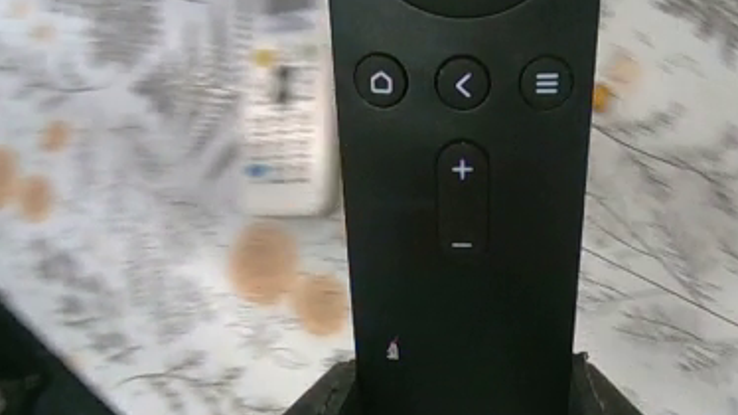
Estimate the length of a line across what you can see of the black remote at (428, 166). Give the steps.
True span: about 3.7 cm
Edge pixels: (342, 166), (587, 166)
Apparent span = 587 - 342 = 245 px
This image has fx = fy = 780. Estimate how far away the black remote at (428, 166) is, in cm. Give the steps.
Distance from the camera = focal length * true span / apparent span = 780 * 3.7 / 245 = 11.8 cm
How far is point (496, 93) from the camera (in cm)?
11.2
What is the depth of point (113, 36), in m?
0.435
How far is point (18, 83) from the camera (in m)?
0.466
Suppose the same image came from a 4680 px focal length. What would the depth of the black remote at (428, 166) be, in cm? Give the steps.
Distance from the camera = focal length * true span / apparent span = 4680 * 3.7 / 245 = 70.7 cm
